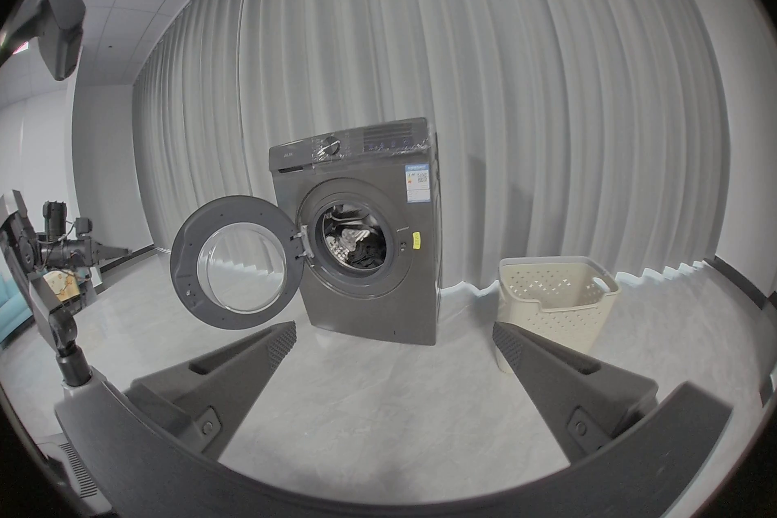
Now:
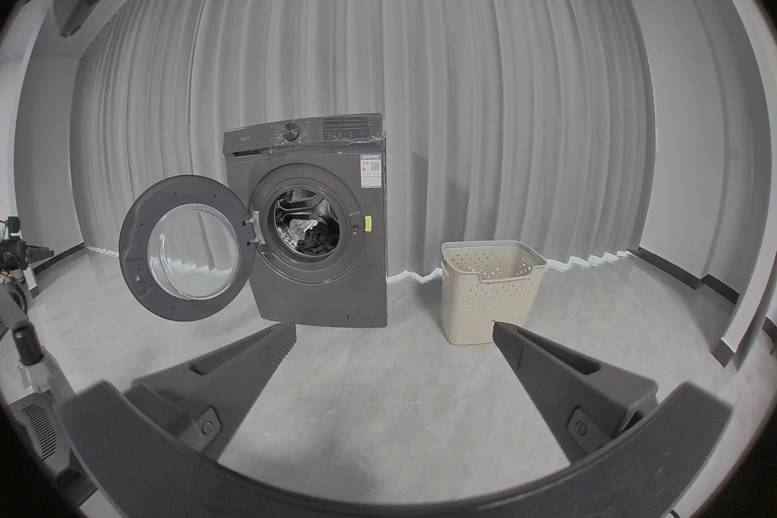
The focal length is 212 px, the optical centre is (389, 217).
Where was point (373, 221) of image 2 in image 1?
[422, 238]
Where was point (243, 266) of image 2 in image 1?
[291, 280]
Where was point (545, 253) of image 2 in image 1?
[618, 266]
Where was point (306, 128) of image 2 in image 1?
[346, 141]
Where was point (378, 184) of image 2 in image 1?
[425, 197]
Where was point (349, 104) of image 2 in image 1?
[396, 108]
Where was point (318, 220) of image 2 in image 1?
[369, 231]
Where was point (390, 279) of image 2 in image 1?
[444, 291]
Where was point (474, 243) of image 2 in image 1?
[537, 259]
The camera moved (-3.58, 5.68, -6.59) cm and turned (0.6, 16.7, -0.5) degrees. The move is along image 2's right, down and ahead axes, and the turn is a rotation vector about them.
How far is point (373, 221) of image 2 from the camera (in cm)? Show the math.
Match in image 1: (422, 238)
Lens distortion: small
Without the rotation = (422, 238) rotated by (-0.6, -16.7, 0.5) degrees = (360, 240)
Parallax in y = 240 - 221 = 19 px
Pixels from centre = 240 - 217 = 23 px
Depth = (focal length × move down - pixels from centre × move ahead) / parallax = (212 × 5.68 - 23 × (-6.59)) / 19 = (1204.16 - (-151.57)) / 19 = 1355.73 / 19 = 71.4 cm
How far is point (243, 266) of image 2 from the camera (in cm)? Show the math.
Match in image 1: (291, 280)
Lens distortion: too large to triangulate
Depth by eye ≈ 65.5 cm
